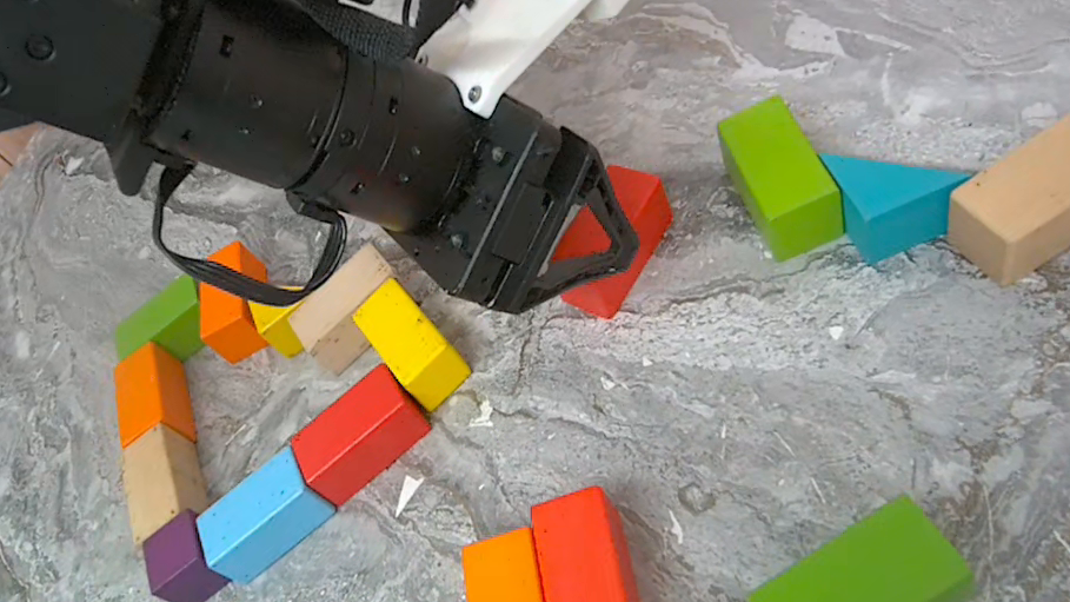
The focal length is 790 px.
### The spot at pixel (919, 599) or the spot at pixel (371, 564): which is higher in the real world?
spot at pixel (919, 599)

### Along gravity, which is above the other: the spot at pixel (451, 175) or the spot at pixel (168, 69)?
spot at pixel (168, 69)

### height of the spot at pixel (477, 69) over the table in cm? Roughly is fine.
13

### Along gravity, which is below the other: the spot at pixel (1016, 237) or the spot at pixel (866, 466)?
spot at pixel (866, 466)

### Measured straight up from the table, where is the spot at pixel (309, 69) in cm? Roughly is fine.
18

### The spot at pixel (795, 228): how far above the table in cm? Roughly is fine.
2

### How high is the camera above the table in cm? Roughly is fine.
31

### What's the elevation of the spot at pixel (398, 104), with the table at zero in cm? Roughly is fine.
15

